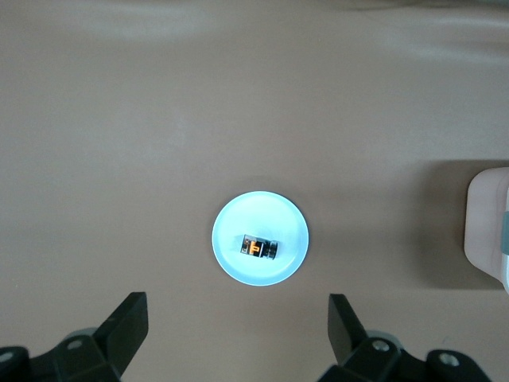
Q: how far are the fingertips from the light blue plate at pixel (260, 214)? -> 441 mm
